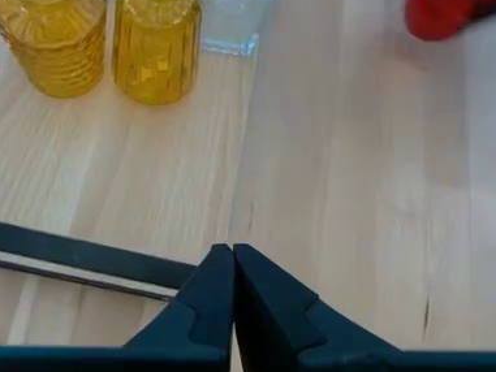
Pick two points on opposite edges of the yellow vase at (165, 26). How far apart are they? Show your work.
Actual span ≈ 5.2 cm
Edges: (114, 23), (197, 29)
Span in the image = √((197 − 114)² + (29 − 23)²) = 83 px
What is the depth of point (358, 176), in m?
0.392
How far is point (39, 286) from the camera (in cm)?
32.2
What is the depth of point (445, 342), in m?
0.357
